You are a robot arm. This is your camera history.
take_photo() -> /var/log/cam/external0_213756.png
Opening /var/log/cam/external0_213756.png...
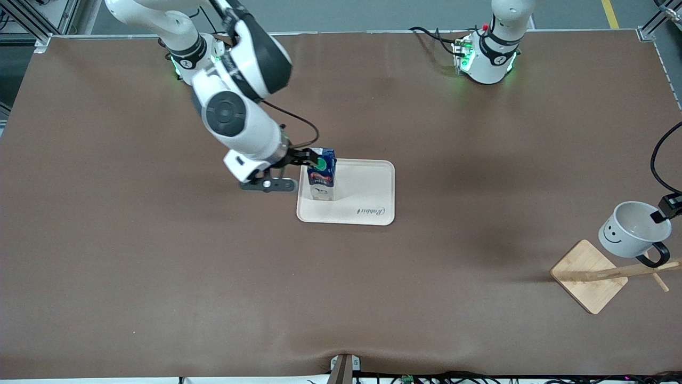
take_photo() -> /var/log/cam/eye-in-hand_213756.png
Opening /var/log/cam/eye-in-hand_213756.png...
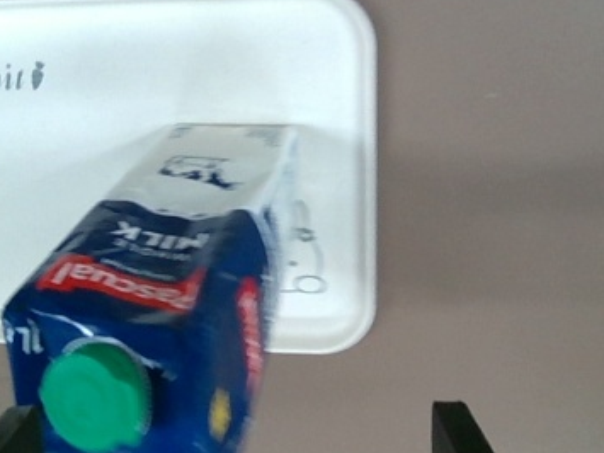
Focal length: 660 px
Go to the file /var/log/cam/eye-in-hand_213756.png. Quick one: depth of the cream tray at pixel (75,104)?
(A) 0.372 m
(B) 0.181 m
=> (A) 0.372 m
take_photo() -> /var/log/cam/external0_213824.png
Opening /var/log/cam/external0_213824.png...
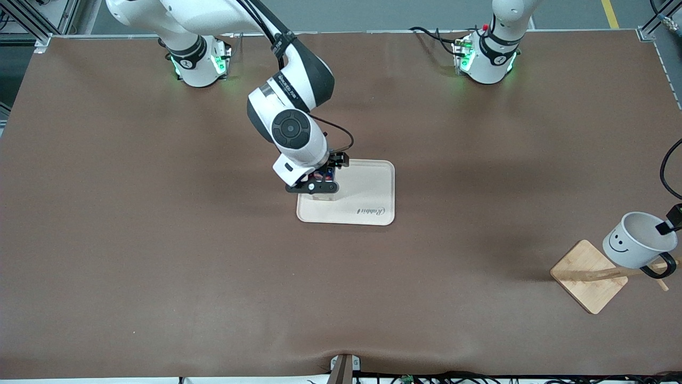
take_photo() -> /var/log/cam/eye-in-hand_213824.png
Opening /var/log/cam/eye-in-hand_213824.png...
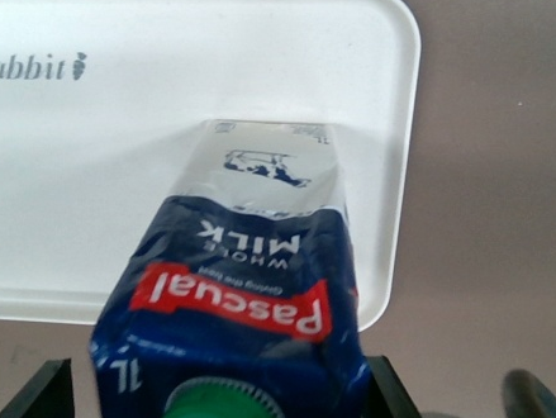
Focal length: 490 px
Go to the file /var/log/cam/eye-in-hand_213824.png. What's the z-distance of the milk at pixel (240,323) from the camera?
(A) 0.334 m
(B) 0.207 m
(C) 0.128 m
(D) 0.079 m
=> (C) 0.128 m
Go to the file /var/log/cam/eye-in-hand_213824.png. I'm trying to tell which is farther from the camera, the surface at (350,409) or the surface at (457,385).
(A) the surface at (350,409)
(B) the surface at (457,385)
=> (B) the surface at (457,385)
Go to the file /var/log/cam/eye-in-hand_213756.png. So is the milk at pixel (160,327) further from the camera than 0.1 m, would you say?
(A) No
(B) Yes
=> (B) Yes
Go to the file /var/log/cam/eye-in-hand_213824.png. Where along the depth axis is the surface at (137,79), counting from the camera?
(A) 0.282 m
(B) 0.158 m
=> (A) 0.282 m
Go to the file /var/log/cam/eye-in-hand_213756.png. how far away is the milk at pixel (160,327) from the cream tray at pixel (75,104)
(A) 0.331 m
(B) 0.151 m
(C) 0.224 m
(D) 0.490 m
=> (C) 0.224 m
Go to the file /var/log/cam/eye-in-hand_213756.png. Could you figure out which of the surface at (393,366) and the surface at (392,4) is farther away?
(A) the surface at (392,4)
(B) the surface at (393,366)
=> (B) the surface at (393,366)
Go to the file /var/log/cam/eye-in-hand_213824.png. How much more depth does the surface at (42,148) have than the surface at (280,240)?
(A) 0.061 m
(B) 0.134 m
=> (B) 0.134 m
